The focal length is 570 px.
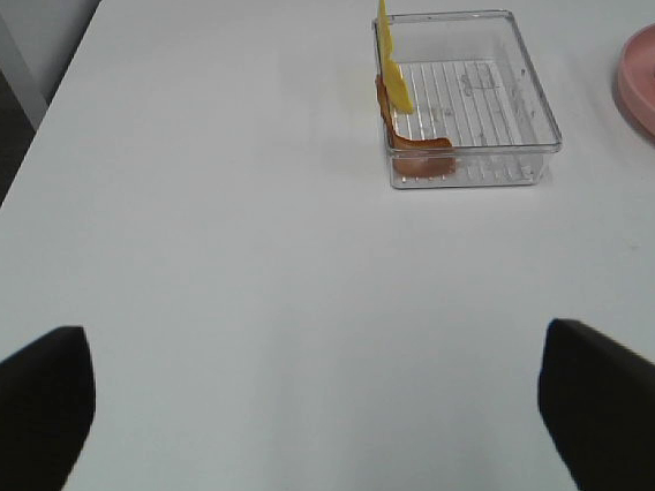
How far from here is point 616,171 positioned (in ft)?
1.57

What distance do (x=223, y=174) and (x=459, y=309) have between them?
22.5 cm

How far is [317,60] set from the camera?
1.900ft

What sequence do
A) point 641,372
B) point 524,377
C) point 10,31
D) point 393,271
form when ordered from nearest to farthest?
point 641,372 → point 524,377 → point 393,271 → point 10,31

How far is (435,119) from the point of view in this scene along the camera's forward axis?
522mm

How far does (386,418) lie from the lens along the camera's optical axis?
355 mm

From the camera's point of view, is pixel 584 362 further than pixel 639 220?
No

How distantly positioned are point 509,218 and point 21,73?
478 mm

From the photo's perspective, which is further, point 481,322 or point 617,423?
point 481,322

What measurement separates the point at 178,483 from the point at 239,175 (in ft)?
0.80

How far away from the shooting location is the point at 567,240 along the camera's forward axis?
43.6 centimetres

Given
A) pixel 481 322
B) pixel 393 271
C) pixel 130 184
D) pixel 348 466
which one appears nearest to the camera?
pixel 348 466

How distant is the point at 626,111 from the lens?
52.3 centimetres

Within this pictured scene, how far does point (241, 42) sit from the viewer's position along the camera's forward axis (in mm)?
601

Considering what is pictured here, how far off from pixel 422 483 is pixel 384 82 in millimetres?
326

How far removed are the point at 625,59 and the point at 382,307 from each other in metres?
0.34

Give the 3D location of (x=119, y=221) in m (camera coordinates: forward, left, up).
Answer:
(0.454, 0.167, 0.019)

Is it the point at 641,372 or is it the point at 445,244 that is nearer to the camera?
the point at 641,372

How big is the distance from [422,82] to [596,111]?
160 mm

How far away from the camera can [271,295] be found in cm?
41.0

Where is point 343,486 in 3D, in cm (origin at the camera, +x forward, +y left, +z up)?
(33.3, -0.9, -13.6)

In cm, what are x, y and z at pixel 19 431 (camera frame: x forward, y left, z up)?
(9.4, 5.0, -3.0)

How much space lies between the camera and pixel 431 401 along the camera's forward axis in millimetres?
361
